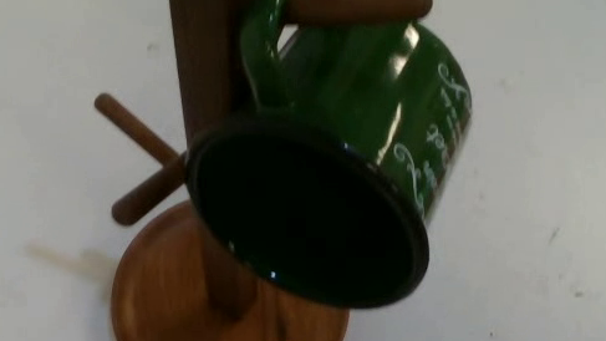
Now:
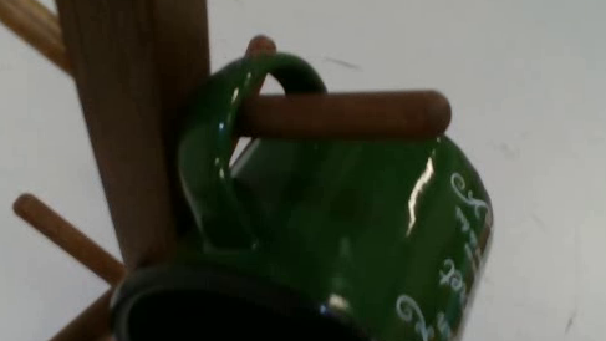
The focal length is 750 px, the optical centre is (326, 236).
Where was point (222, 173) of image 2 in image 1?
[272, 54]
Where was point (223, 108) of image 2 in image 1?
[272, 4]
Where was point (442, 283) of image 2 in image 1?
[428, 140]
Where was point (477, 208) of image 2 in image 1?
[457, 92]
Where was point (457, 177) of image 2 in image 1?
[443, 66]
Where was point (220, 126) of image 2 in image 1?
[270, 18]
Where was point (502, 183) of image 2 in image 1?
[499, 115]
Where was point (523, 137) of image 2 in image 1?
[520, 75]
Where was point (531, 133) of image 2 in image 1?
[528, 72]
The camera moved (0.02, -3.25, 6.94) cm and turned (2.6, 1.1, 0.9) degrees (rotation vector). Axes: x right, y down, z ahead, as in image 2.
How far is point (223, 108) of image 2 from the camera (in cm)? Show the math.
In image 1: (272, 4)
Lens distortion: small
With the camera's turn undone = (272, 4) rotated by (-2.6, -1.1, -0.9) degrees = (255, 41)
Parallax in y = 41 − 108 = -67 px
Pixels from centre = 41 − 236 = -195 px
Depth = (focal length × move down − pixels from centre × move ahead) / parallax = (750 × (-3.25) − (-195) × 6.94) / (-67) = (-2437.5 − (-1353.3)) / (-67) = -1084.2 / (-67) = 16.2 cm
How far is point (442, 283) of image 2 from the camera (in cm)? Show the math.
In image 1: (428, 140)
Lens distortion: small
With the camera's turn undone = (428, 140) rotated by (-2.6, -1.1, -0.9) degrees = (412, 173)
Parallax in y = 173 − 283 = -110 px
Pixels from centre = 173 − 236 = -63 px
Depth = (focal length × move down − pixels from centre × move ahead) / parallax = (750 × (-3.25) − (-63) × 6.94) / (-110) = (-2437.5 − (-437.22)) / (-110) = -2000.28 / (-110) = 18.2 cm
